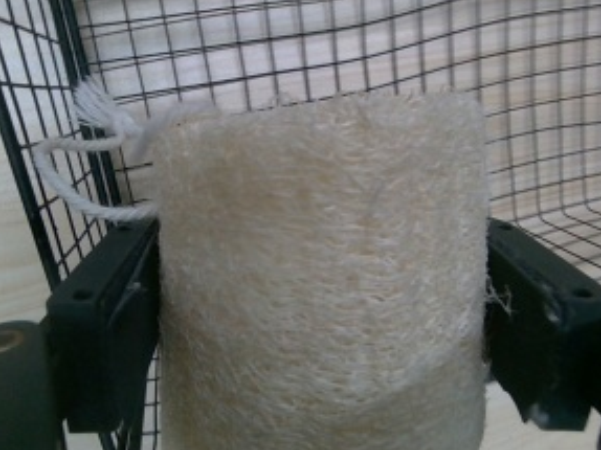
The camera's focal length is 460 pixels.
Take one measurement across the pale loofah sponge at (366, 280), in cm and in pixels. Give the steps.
Physical size ≈ 5.5 cm
Edges: (164, 280), (484, 280)
Size in pixels = 484 - 164 = 320 px
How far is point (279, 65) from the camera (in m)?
0.179
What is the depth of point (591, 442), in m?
0.262
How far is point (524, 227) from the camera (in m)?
0.220
